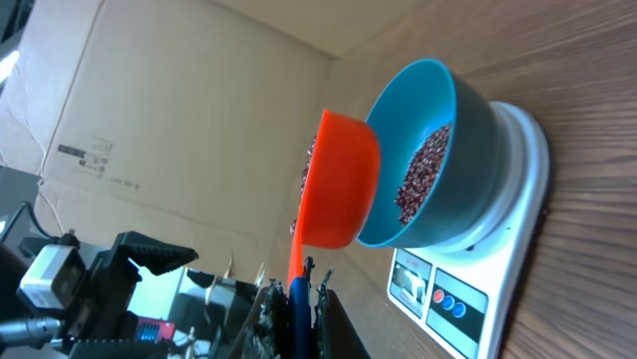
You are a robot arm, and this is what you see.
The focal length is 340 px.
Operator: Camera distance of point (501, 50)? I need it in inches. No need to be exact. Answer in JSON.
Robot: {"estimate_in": 14}
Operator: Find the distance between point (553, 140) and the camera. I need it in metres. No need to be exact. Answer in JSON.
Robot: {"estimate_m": 0.28}
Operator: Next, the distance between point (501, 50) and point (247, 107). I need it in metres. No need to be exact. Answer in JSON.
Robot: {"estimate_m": 0.80}
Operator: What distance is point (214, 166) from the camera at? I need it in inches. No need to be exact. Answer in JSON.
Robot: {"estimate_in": 42}
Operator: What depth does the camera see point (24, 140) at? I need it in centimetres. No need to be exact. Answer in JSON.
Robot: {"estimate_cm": 94}
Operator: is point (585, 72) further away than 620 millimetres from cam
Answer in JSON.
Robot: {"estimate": false}
